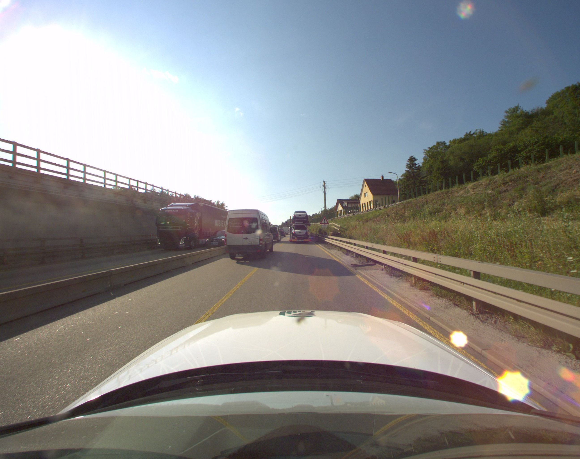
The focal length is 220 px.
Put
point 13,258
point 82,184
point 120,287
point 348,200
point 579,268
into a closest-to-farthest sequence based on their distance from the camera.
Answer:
point 579,268
point 120,287
point 13,258
point 82,184
point 348,200

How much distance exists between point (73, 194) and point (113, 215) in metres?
4.68

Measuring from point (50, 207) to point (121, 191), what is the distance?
5.06 meters

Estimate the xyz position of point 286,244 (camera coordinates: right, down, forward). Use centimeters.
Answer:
(-78, 171, 2265)

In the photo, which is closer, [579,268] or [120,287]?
[579,268]

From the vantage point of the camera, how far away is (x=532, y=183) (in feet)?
39.8

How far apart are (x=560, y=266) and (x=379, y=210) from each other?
82.4 feet

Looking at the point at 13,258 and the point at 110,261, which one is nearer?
the point at 13,258

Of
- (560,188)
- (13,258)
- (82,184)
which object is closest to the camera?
(13,258)

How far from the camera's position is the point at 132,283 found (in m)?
6.55

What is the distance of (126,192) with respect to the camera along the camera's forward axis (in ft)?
64.2

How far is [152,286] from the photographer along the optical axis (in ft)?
19.5

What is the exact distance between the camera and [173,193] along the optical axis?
26.9 m

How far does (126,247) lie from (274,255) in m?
11.4

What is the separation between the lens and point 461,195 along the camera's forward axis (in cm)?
1660

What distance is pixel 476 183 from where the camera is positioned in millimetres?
16715

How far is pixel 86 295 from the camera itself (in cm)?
504

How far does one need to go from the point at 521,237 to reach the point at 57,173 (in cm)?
2331

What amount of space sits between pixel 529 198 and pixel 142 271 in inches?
655

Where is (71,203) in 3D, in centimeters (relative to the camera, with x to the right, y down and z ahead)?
(-1583, -173, 1542)

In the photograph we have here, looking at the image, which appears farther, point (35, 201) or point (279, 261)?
point (35, 201)

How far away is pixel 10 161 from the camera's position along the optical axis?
11.6m

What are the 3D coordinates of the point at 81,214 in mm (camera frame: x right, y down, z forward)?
(-16167, -1059, 16479)
